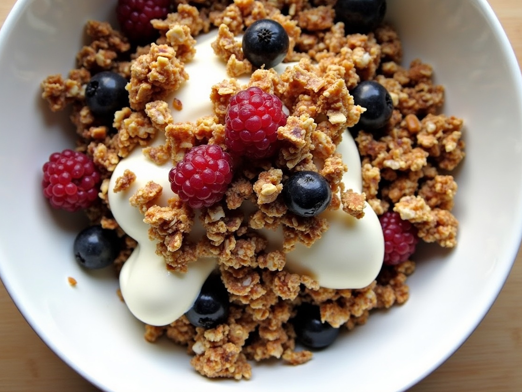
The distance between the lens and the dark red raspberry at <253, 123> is 21.2 cm.
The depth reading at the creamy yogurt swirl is 23.6 cm.
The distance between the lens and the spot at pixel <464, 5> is 23.9 cm.
